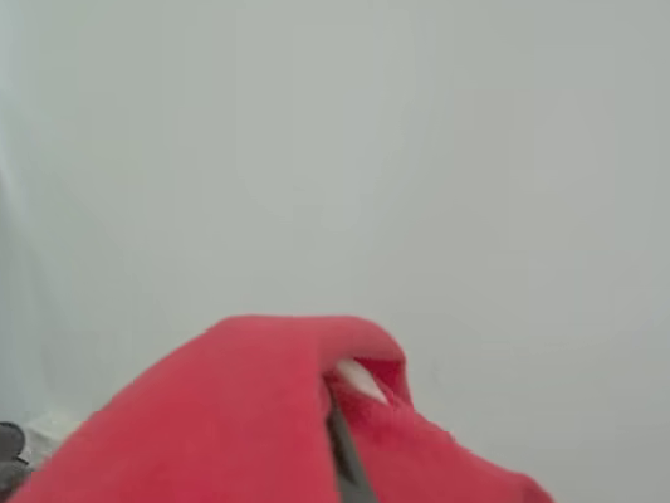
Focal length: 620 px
From this vantage point, how far off is the point at (454,136) (mm)? 498 mm, roughly.
Depth of the point at (508,30) from the viewer (mm)? Maybe 459 mm.
Next, the distance between the point at (270,99) and the point at (561,199). Measure in mm. Looks like 274 mm.
Am I right that the point at (561,199) is closer to the camera than the point at (270,99), or not? Yes.
What's the z-distance of the point at (477,223) from the camera (mm)? Looks like 504 mm.
